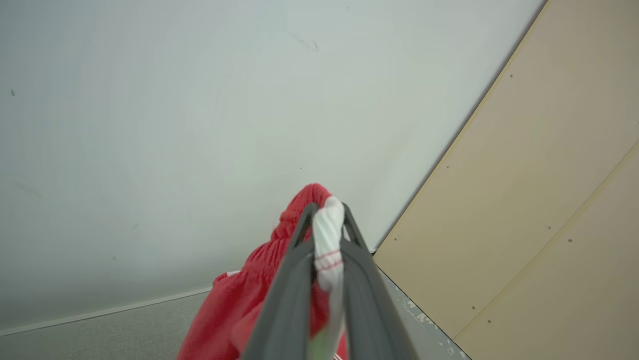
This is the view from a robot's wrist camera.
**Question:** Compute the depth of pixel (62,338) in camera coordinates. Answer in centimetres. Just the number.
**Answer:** 30.4

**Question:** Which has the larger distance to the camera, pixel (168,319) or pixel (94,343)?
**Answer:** pixel (168,319)

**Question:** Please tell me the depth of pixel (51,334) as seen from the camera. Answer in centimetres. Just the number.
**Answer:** 30.2

